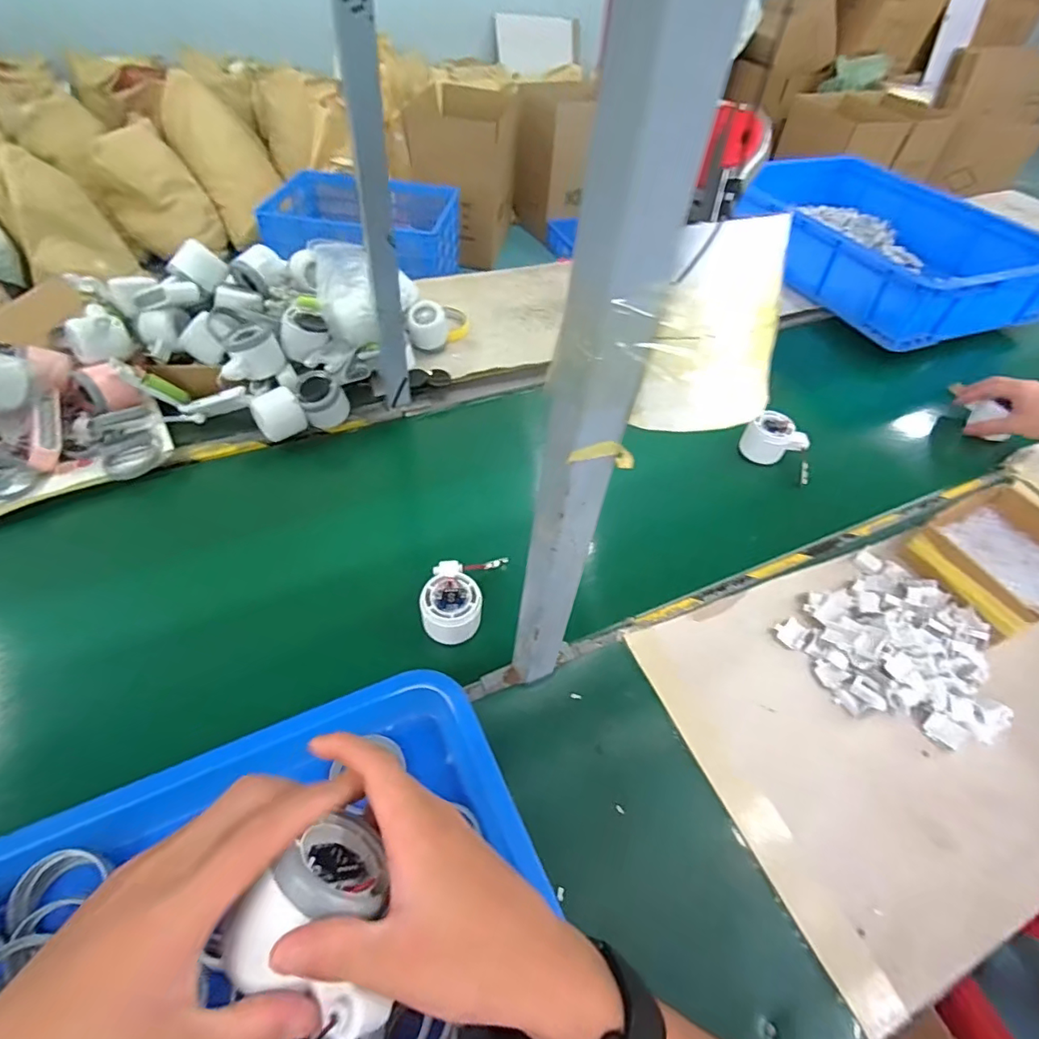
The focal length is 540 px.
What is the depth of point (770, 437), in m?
0.725
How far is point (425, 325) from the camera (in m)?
0.792
